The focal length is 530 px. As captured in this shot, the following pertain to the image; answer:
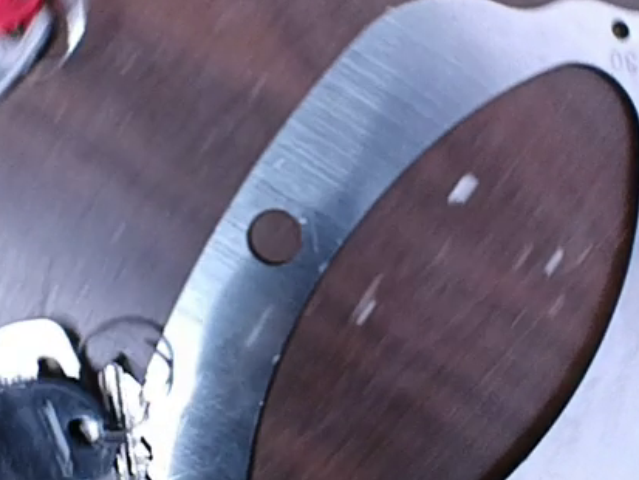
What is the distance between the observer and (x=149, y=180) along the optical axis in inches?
3.28

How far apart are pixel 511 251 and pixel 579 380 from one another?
2.9cm

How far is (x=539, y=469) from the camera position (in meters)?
0.090

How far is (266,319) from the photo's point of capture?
86 mm

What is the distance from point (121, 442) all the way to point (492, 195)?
0.259 ft

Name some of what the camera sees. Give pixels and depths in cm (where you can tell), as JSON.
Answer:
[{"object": "black-tagged key", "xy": [11, 431], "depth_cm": 8.4}, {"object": "keyring", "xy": [164, 363]}]

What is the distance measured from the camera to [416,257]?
0.086 meters

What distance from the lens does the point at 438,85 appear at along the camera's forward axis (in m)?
0.083

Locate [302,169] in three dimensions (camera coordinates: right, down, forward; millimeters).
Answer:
(-3, -11, 84)

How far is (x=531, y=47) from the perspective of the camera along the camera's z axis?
83 millimetres

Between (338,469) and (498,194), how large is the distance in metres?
0.056

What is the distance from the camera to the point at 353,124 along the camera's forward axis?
0.083 meters

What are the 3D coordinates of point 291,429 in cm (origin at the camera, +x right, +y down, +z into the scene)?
(-0.5, 3.3, 8.8)

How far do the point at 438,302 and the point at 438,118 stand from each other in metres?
0.031

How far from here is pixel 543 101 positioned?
8.4cm
